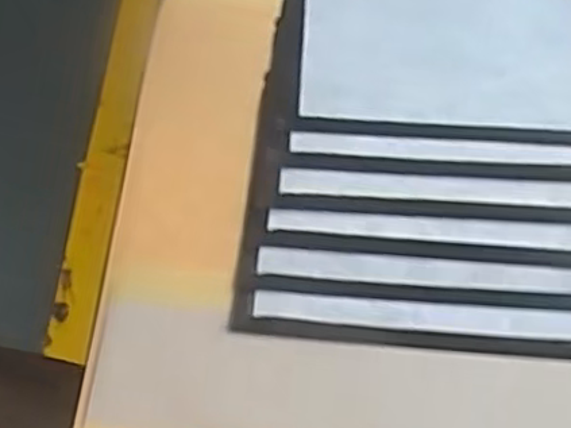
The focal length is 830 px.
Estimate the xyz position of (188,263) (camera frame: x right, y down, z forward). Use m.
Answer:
(-0.042, 0.021, 0.361)

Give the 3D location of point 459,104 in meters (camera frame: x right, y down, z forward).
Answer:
(0.084, -0.053, 0.396)

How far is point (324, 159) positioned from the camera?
38.5cm

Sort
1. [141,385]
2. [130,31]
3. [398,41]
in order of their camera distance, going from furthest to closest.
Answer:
[130,31] > [398,41] > [141,385]

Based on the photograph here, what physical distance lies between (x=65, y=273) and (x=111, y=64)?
36.9cm

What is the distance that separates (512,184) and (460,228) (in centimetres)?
3.4

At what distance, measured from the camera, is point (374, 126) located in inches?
15.49

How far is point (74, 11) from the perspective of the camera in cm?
252.7

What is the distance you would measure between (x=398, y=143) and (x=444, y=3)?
97 mm

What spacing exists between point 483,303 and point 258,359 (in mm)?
97

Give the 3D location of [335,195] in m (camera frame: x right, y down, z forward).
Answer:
(0.023, -0.009, 0.375)

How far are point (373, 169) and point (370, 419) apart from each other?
11.4 centimetres

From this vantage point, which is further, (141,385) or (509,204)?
(509,204)

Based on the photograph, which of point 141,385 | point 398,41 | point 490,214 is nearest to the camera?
point 141,385

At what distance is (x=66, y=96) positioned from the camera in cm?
241.7

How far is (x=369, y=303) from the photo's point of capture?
35.1 centimetres

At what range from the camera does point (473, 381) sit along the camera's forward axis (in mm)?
337

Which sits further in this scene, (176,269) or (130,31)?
(130,31)

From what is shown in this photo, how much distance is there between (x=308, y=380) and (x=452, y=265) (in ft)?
0.263

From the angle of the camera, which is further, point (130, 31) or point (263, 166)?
point (130, 31)

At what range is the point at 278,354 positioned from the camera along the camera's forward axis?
0.341 meters

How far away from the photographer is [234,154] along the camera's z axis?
1.288 ft

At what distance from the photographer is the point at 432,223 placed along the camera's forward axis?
370mm
